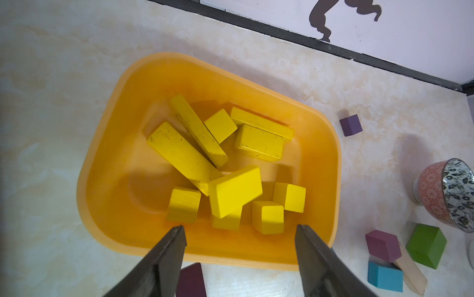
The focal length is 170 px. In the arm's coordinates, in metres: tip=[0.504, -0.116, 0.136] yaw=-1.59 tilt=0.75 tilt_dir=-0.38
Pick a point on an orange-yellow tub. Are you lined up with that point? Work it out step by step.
Orange-yellow tub: pixel (107, 159)
Where the gripper would land, going straight down: (217, 215)
Offset right in the image ≈ -0.093 m
Offset up in the image ≈ 0.045 m
Image right, in the arm's axes = (cos(yaw), sin(yaw)) = (cos(-1.59), sin(-1.59)) = (-0.019, -1.000)
Image up, in the arm's axes = (-sin(yaw), cos(yaw)) = (1.000, -0.019)
Move = offset right * image right + offset up * image up = -0.093 * (-0.019, -1.000) + 0.045 * (1.000, -0.019) = (0.047, 0.092) m
Target = tip + move = (0.504, -0.116) + (0.047, 0.092) = (0.551, -0.024) m
Distance to move = sqrt(0.047^2 + 0.092^2) = 0.103 m
Lined up (within 0.02 m)? 0.103 >= 0.02, so no
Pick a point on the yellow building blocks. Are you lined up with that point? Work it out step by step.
Yellow building blocks: pixel (234, 192)
Where the gripper would land, going straight down: (217, 215)
Offset right in the image ≈ 0.017 m
Offset up in the image ≈ 0.019 m
Image right, in the arm's axes = (cos(yaw), sin(yaw)) = (cos(-1.59), sin(-1.59)) = (-0.019, -1.000)
Image up, in the arm's axes = (-sin(yaw), cos(yaw)) = (1.000, -0.019)
Move = offset right * image right + offset up * image up = 0.017 * (-0.019, -1.000) + 0.019 * (1.000, -0.019) = (0.019, -0.017) m
Target = tip + move = (0.504, -0.116) + (0.019, -0.017) = (0.523, -0.133) m
Distance to move = sqrt(0.019^2 + (-0.017)^2) = 0.025 m
Lined up (within 0.02 m)? 0.025 >= 0.02, so no
